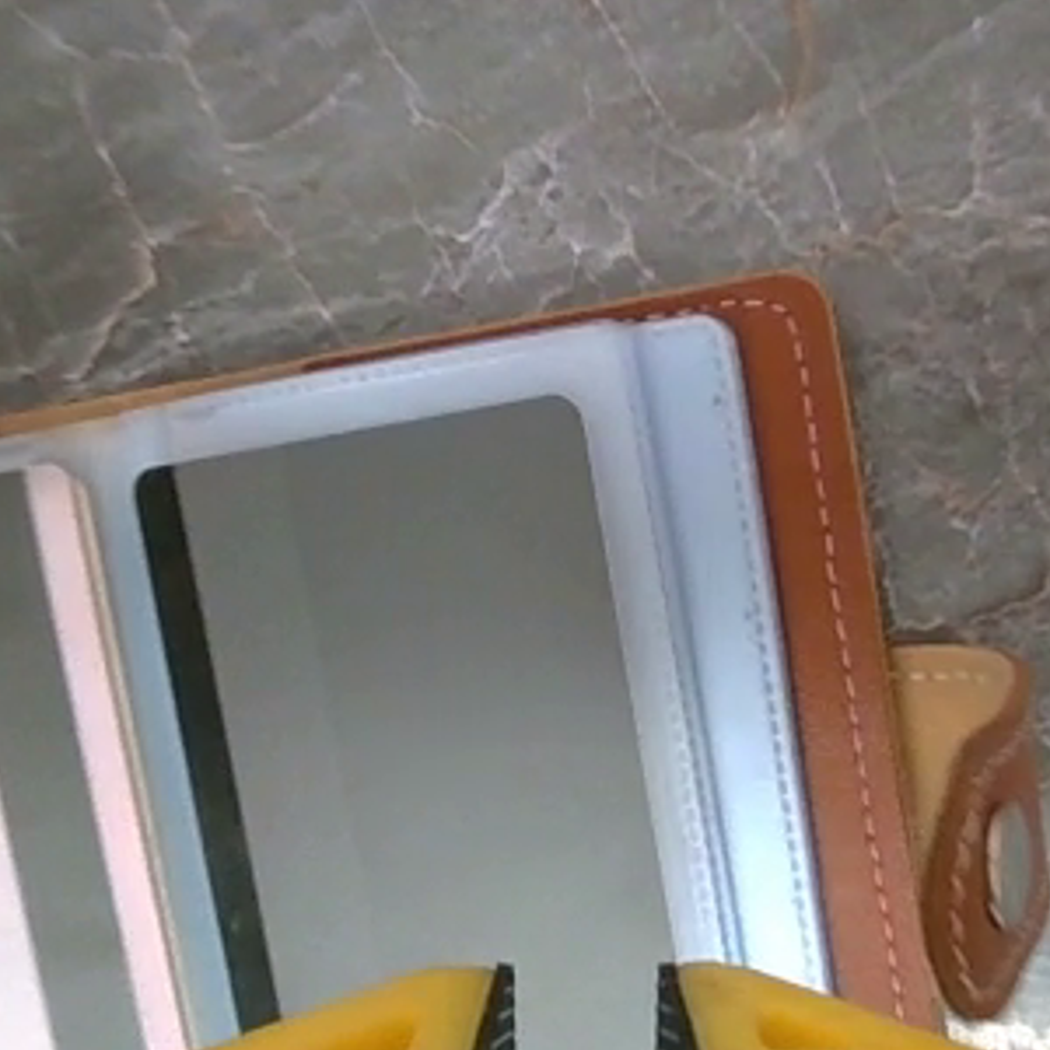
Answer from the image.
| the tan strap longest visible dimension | 40 mm |
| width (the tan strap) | 14 mm |
